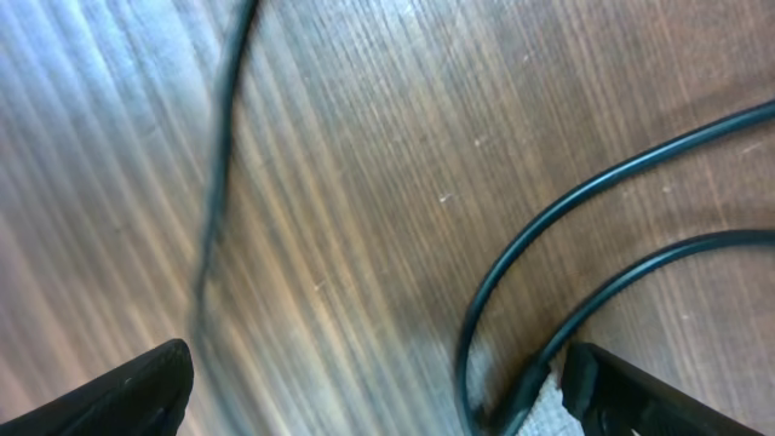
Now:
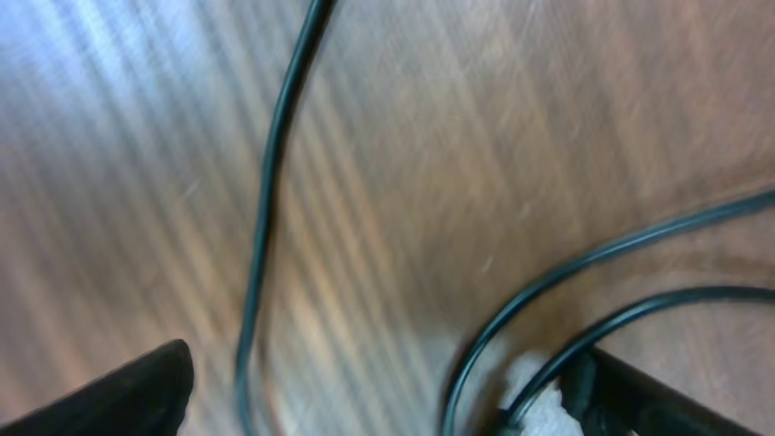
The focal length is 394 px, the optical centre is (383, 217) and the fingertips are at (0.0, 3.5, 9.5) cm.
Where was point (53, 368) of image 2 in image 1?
[54, 361]
